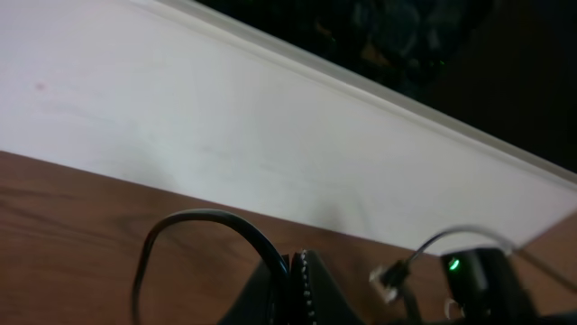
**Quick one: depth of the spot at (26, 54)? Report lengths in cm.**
Close to 43.6 cm.

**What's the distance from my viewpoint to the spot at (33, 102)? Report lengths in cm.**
The spot at (33, 102) sits about 48.4 cm away.

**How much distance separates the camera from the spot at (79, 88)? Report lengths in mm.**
475 mm or so.

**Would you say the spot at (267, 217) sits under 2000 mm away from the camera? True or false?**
True.

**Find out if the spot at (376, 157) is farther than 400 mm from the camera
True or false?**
True.

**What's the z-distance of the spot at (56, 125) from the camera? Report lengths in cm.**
51.5 cm.

